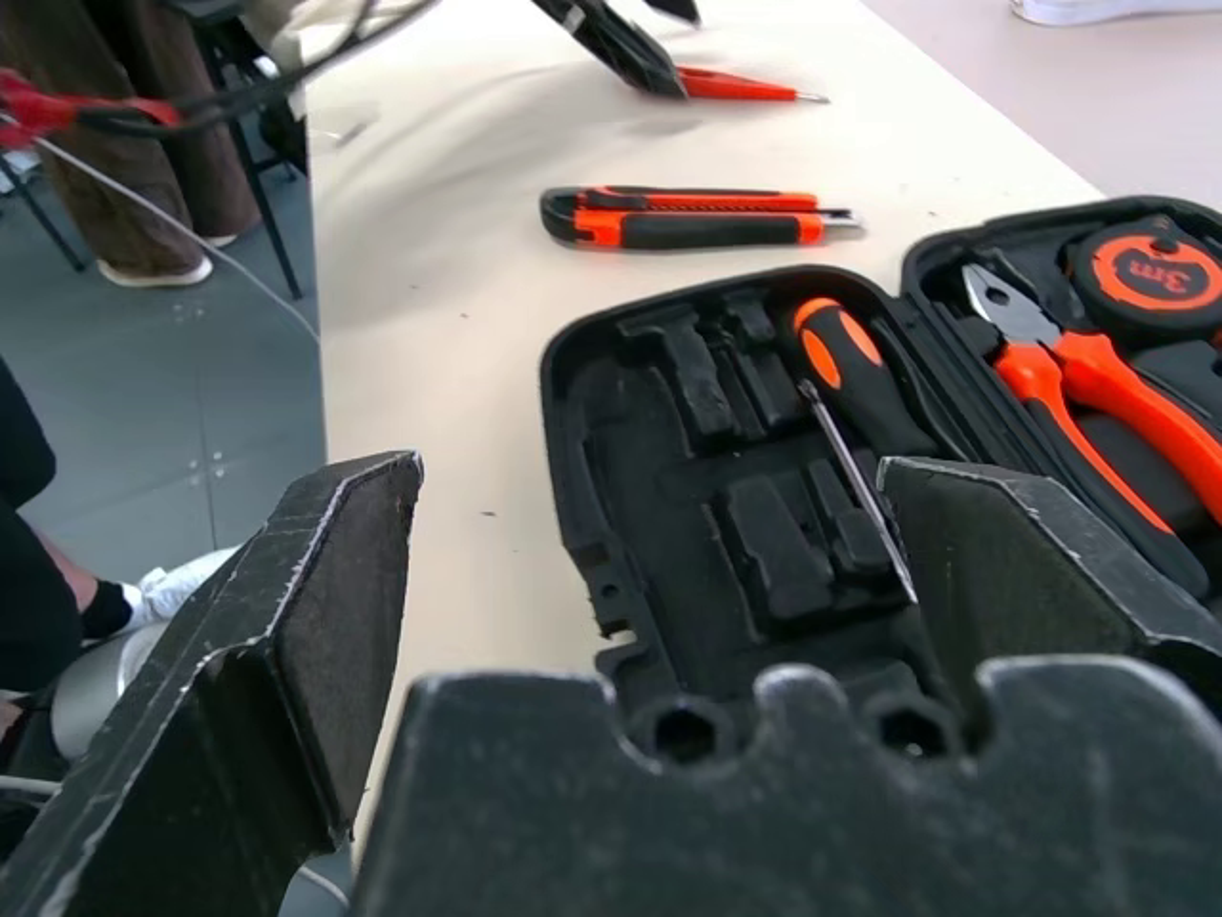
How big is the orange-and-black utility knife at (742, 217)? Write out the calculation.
Physical size ≈ 14.9 cm
Opposite edges: (543, 217), (856, 217)
Size in the image = 856 − 543 = 313 px
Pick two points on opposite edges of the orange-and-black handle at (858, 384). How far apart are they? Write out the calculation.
Physical size ≈ 2.4 cm
Opposite edges: (829, 402), (888, 367)
Size in the image = √((888 − 829)² + (402 − 367)²) = 69 px
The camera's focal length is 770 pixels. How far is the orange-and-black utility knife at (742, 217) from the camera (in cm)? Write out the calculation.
Distance from the camera = focal length × physical size / size in the image = 770 × 14.9 / 313 = 36.7 cm
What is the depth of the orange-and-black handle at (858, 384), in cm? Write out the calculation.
Distance from the camera = focal length × physical size / size in the image = 770 × 2.4 / 69 = 26.8 cm
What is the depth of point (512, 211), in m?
0.40
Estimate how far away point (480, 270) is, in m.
0.37
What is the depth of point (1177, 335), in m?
0.27
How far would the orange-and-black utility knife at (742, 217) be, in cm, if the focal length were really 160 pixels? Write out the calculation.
Distance from the camera = focal length × physical size / size in the image = 160 × 14.9 / 313 = 7.6 cm
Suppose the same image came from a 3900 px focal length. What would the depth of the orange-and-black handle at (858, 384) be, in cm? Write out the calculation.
Distance from the camera = focal length × physical size / size in the image = 3900 × 2.4 / 69 = 135.7 cm
